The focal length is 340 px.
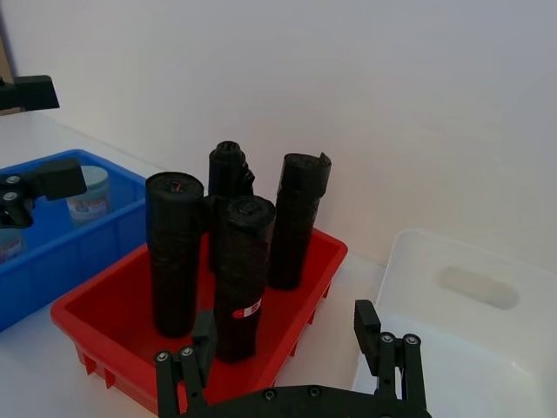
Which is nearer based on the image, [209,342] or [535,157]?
[209,342]

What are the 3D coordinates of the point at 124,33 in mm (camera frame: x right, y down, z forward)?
(-231, -267, 516)

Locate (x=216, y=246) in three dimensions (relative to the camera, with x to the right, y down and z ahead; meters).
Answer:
(-0.046, 0.028, 0.259)

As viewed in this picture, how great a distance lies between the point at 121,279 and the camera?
1.033 feet

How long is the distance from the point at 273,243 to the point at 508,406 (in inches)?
10.97

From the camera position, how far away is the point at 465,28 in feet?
1.07

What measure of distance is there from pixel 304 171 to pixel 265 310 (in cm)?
16.3

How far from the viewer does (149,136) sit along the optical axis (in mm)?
592

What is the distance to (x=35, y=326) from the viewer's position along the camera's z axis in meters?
0.33

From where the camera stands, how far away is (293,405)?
107 millimetres

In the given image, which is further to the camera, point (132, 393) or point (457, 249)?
point (457, 249)

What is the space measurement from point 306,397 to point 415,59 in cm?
35.5

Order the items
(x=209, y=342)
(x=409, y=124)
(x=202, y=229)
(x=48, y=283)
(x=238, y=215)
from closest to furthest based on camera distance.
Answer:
(x=209, y=342), (x=238, y=215), (x=202, y=229), (x=48, y=283), (x=409, y=124)

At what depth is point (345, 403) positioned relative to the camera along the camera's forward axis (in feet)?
0.35

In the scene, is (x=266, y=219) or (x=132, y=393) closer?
(x=266, y=219)

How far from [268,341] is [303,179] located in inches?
6.59

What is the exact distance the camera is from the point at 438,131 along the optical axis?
14.82 inches

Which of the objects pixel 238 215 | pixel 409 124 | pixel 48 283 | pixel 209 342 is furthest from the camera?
pixel 409 124

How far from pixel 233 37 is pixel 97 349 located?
38.4 centimetres

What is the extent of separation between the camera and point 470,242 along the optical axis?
1.358 ft

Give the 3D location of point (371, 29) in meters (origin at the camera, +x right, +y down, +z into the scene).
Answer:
(0.100, -0.192, 0.363)

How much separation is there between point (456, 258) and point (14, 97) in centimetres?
39.0

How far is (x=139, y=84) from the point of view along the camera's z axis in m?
0.55
